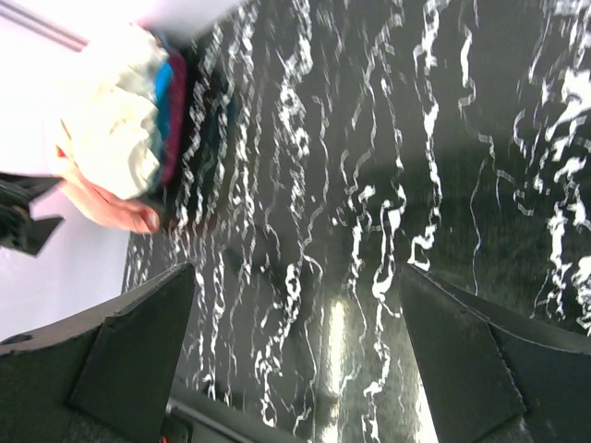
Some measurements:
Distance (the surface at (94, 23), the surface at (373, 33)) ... 65.2 cm
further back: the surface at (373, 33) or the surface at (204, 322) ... the surface at (204, 322)
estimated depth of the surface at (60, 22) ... 77.2 cm
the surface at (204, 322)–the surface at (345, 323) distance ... 27.6 cm
